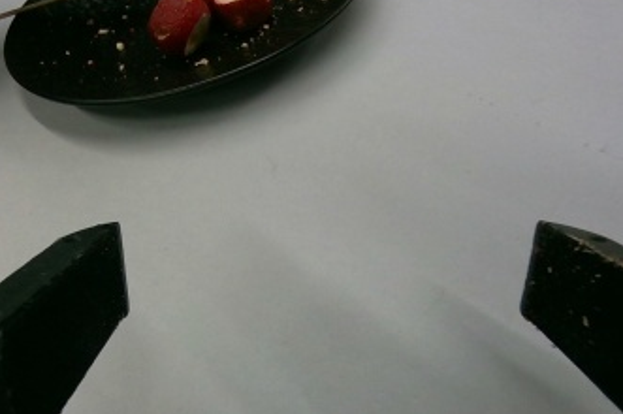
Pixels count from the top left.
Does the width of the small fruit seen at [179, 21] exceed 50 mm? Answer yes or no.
no
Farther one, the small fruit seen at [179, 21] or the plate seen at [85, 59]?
the plate
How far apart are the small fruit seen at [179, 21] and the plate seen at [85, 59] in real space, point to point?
~67 mm
